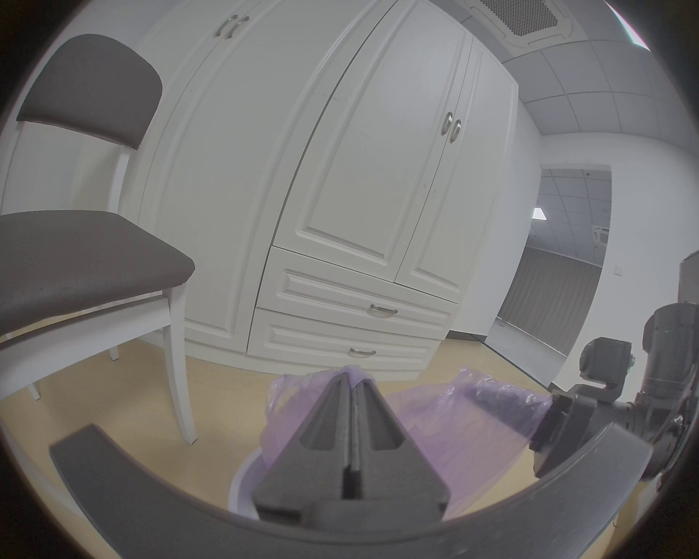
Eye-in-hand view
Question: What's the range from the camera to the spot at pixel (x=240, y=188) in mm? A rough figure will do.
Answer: 401 millimeters

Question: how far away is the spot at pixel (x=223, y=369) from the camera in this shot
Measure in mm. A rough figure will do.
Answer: 527 millimeters

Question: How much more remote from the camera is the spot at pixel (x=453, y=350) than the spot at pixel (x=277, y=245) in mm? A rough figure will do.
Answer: 986 millimeters

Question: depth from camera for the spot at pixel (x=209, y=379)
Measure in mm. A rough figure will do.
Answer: 465 millimeters

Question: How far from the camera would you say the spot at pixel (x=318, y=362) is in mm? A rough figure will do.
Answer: 641 millimeters

